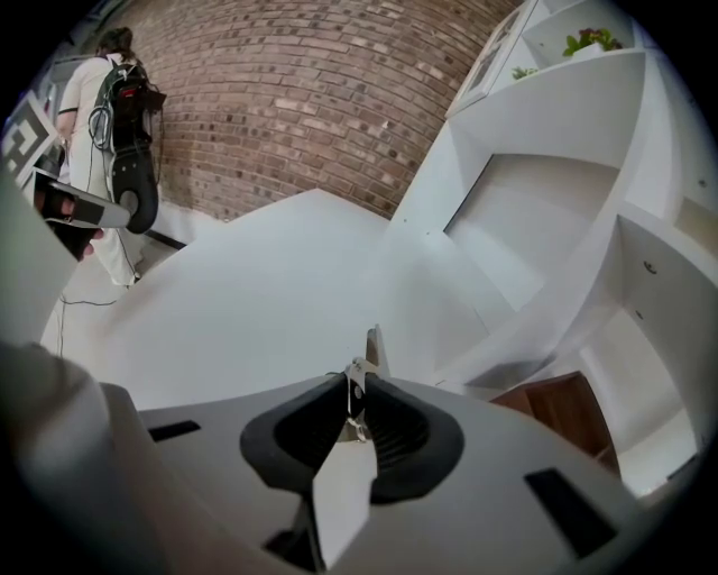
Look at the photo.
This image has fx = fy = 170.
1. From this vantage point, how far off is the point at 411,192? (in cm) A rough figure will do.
About 63 centimetres
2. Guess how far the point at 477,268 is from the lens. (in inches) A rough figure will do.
About 21 inches
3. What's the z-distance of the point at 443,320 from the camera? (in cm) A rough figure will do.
About 31 centimetres
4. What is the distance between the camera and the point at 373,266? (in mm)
About 340 millimetres
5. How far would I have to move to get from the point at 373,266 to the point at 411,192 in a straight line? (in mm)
About 501 millimetres
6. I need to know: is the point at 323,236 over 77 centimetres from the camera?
No
